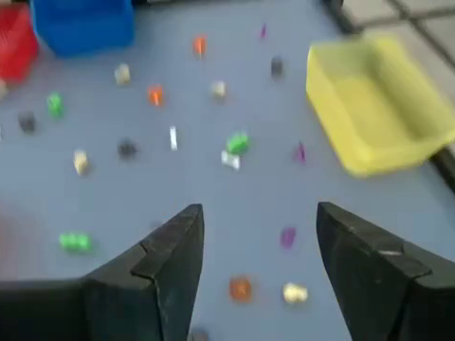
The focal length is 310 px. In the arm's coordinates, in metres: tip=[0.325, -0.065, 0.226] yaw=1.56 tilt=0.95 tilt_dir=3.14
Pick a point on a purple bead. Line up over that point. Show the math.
Purple bead: pixel (288, 235)
Spot straight below the gripper: (243, 320)
Error right in the picture ≈ 0.054 m
Error up in the picture ≈ 0.088 m
Picture right, in the arm's axes = (cos(yaw), sin(yaw)) = (cos(1.56), sin(1.56)) = (0.011, 1.000)
Picture up, in the arm's axes = (-sin(yaw), cos(yaw)) = (-1.000, 0.011)
Move = error right × picture right + error up × picture up = 0.054 × (0.011, 1.000) + 0.088 × (-1.000, 0.011) = (-0.087, 0.055) m
Goal = tip + move = (0.325, -0.065) + (-0.087, 0.055) = (0.238, -0.010) m
Distance to move = √((-0.087)² + 0.055²) = 0.103 m
Already lined up (within 0.02 m)? 0.103 ≥ 0.02, so no
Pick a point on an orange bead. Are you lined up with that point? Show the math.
Orange bead: pixel (155, 90)
Spot straight below the gripper: (243, 320)
Error right in the picture ≈ -0.124 m
Error up in the picture ≈ 0.318 m
Picture right, in the arm's axes = (cos(yaw), sin(yaw)) = (cos(1.56), sin(1.56)) = (0.011, 1.000)
Picture up, in the arm's axes = (-sin(yaw), cos(yaw)) = (-1.000, 0.011)
Move = error right × picture right + error up × picture up = -0.124 × (0.011, 1.000) + 0.318 × (-1.000, 0.011) = (-0.319, -0.121) m
Goal = tip + move = (0.325, -0.065) + (-0.319, -0.121) = (0.006, -0.186) m
Distance to move = √((-0.319)² + (-0.121)²) = 0.341 m
Lined up (within 0.02 m)? 0.341 ≥ 0.02, so no
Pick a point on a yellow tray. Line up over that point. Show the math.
Yellow tray: pixel (389, 119)
Spot straight below the gripper: (243, 320)
Error right in the picture ≈ 0.213 m
Error up in the picture ≈ 0.255 m
Picture right, in the arm's axes = (cos(yaw), sin(yaw)) = (cos(1.56), sin(1.56)) = (0.011, 1.000)
Picture up, in the arm's axes = (-sin(yaw), cos(yaw)) = (-1.000, 0.011)
Move = error right × picture right + error up × picture up = 0.213 × (0.011, 1.000) + 0.255 × (-1.000, 0.011) = (-0.253, 0.216) m
Goal = tip + move = (0.325, -0.065) + (-0.253, 0.216) = (0.072, 0.151) m
Distance to move = √((-0.253)² + 0.216²) = 0.333 m
Already lined up (within 0.02 m)? 0.333 ≥ 0.02, so no
